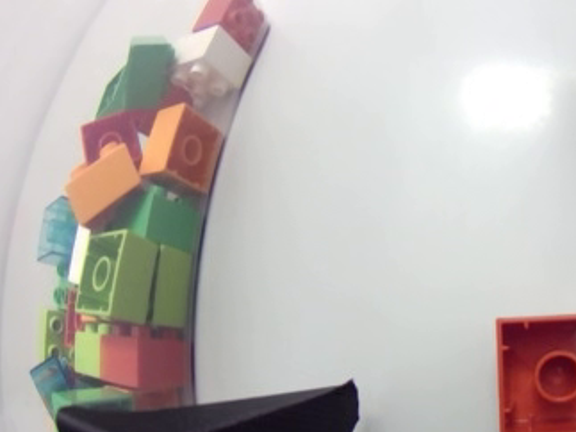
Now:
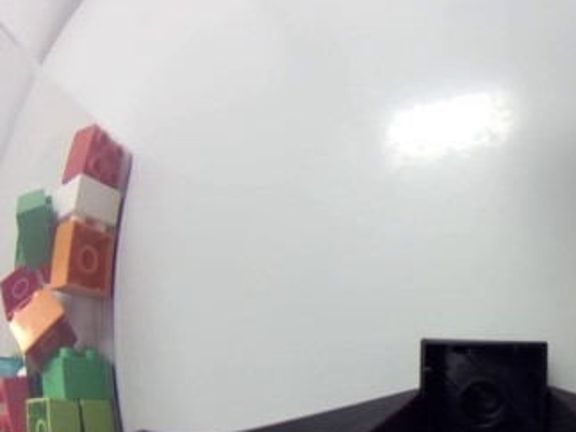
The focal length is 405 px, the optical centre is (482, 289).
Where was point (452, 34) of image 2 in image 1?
out of view
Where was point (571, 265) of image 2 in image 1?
out of view
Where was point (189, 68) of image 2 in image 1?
out of view
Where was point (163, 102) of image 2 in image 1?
out of view
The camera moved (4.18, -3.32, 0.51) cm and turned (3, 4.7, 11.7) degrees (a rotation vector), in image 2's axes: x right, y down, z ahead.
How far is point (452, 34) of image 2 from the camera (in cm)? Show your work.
Match in image 1: out of view, so can't triangulate
Estimated depth: about 14.2 cm
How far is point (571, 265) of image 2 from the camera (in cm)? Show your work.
Match in image 1: out of view, so can't triangulate
Estimated depth: about 12.2 cm
